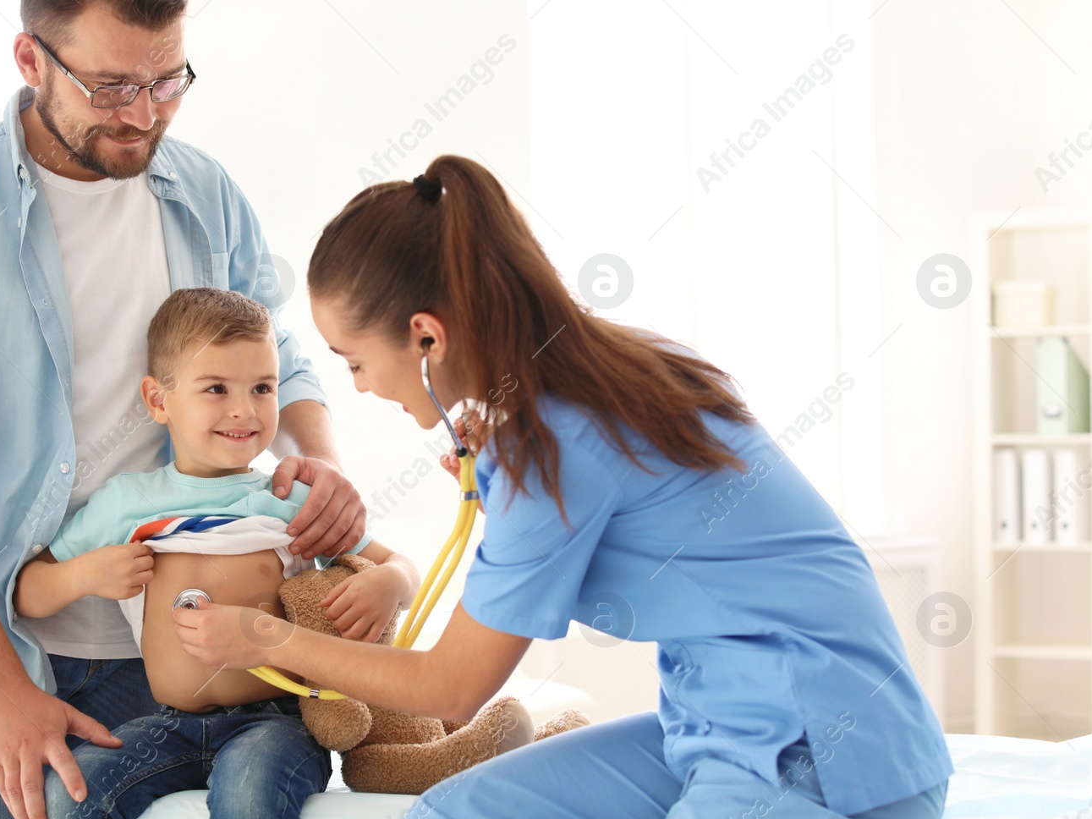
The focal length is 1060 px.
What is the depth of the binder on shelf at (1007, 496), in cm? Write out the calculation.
Edge pixels: (1006, 448), (1008, 544)
Real size ~ 33.2 cm
Apparent size = sqrt((1008 - 1006)**2 + (544 - 448)**2) = 96 px
Distance = focal length * real size / apparent size = 1060 * 33.2 / 96 = 366.6 cm
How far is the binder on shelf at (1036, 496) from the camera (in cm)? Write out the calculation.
Edge pixels: (1036, 449), (1037, 545)
Real size ~ 32.9 cm
Apparent size = sqrt((1037 - 1036)**2 + (545 - 449)**2) = 96 px
Distance = focal length * real size / apparent size = 1060 * 32.9 / 96 = 363.3 cm
